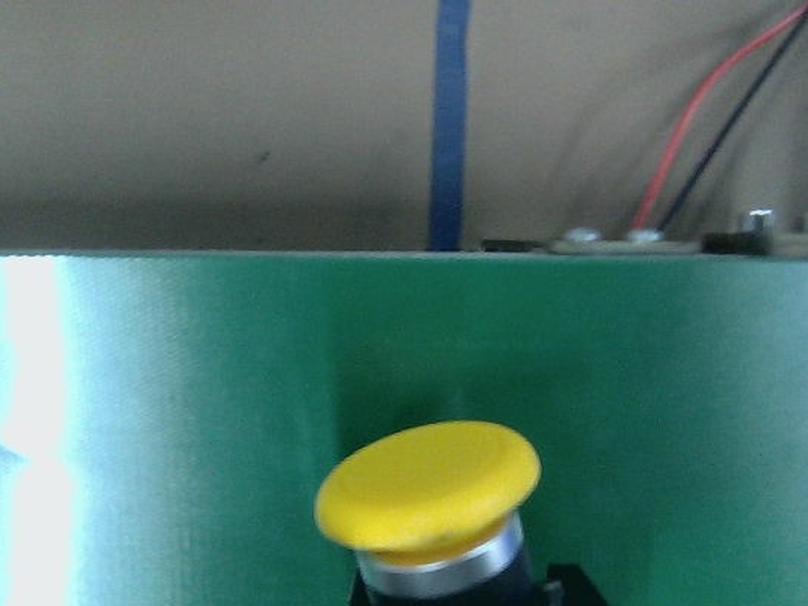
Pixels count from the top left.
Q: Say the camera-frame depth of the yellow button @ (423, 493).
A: 0.125 m
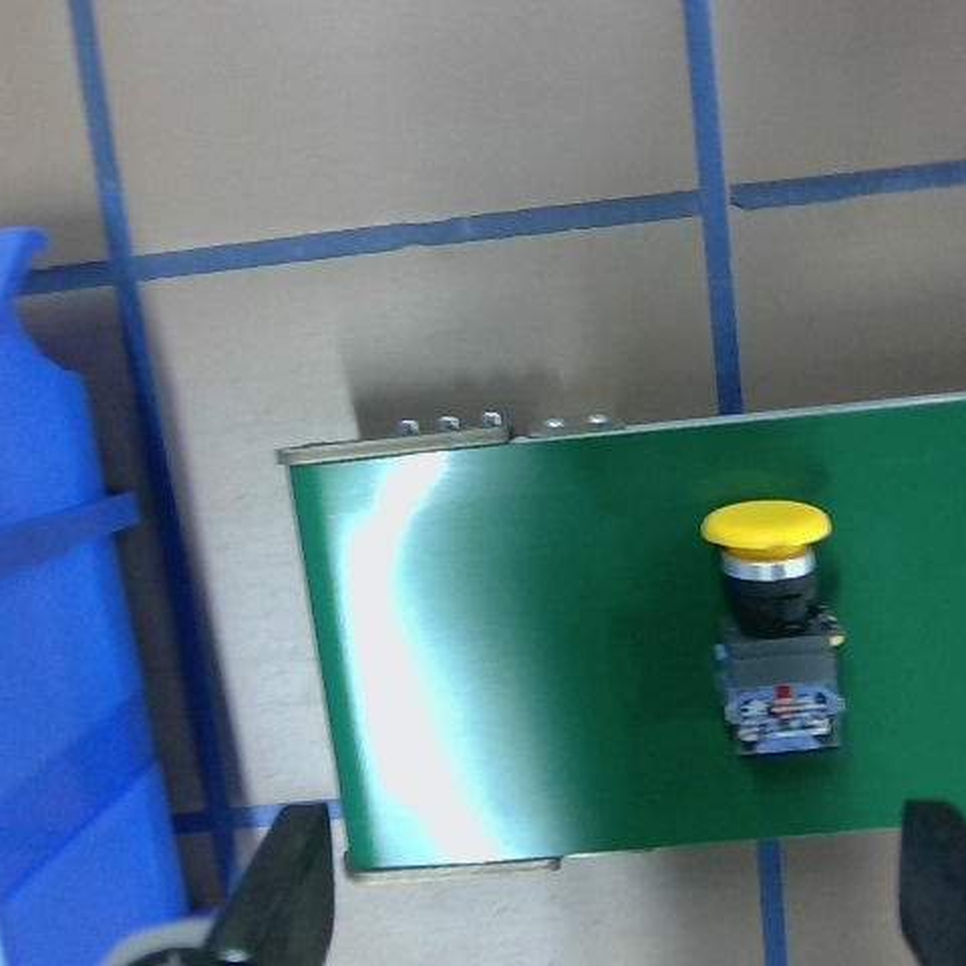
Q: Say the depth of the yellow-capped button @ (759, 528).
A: 0.300 m
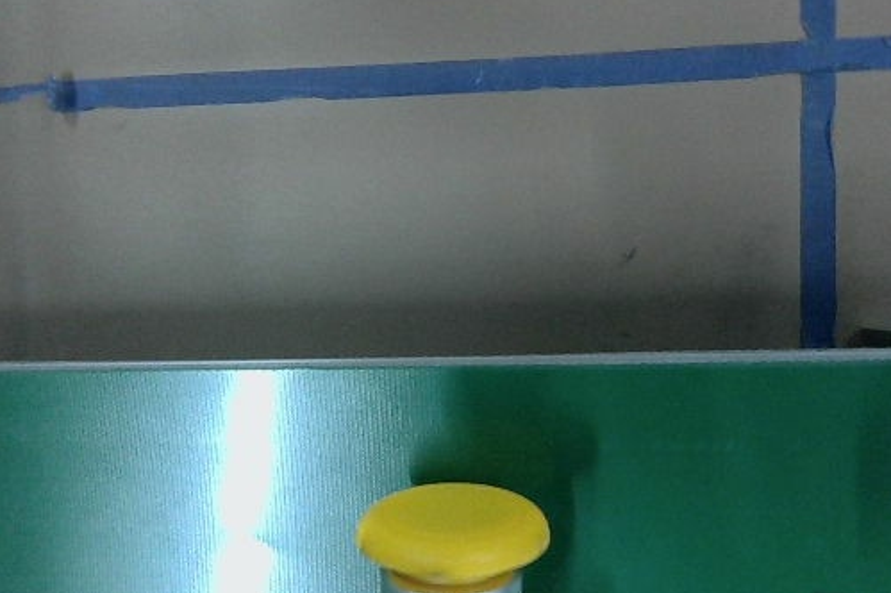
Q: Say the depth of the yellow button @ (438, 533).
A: 0.166 m
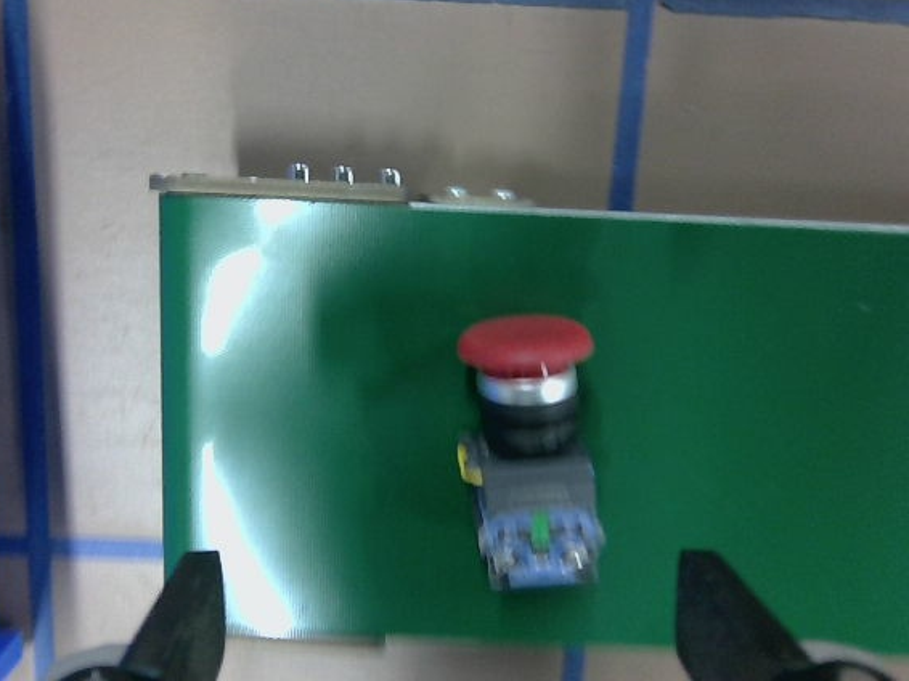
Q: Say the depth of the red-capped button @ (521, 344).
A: 0.232 m
